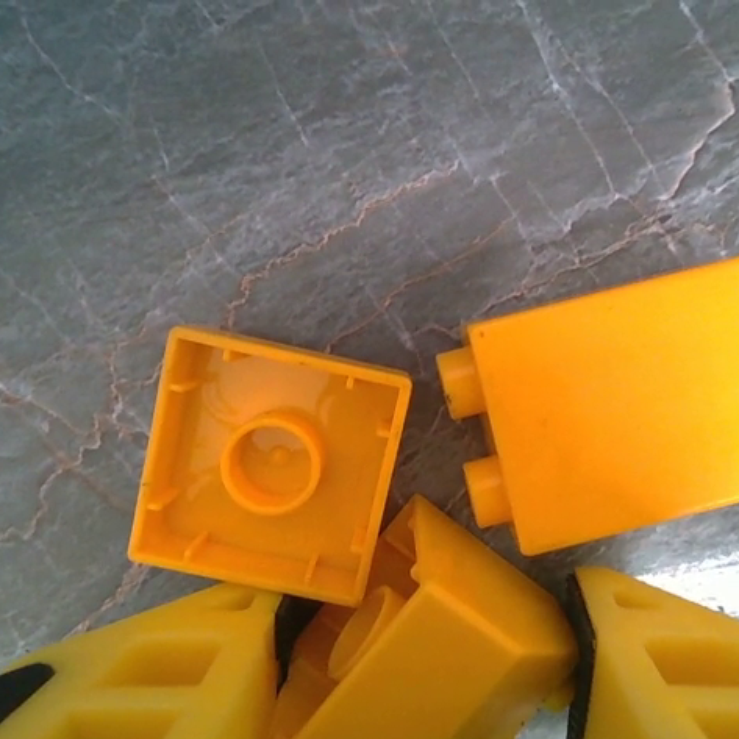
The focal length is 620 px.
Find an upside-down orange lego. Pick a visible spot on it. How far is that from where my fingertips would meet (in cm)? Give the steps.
Where the fingertips would meet: at (428, 603), depth ≈ 9.4 cm
Upside-down orange lego: at (272, 461), depth ≈ 8.1 cm
Forward = object depth - fingertip depth = 8.1 - 9.4 = -1.3 cm
Right of the fingertips ≈ -2.1 cm
Down from the fingertips ≈ -2.3 cm
Straight-line distance = √(forward² + right² + down²) = √((-1.3)² + (-2.1)² + (-2.3)²) = 3.4 cm
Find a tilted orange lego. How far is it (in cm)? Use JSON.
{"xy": [444, 641], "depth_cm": 6.4}
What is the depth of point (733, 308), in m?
0.078
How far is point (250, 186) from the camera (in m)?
0.090
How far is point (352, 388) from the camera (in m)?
0.079
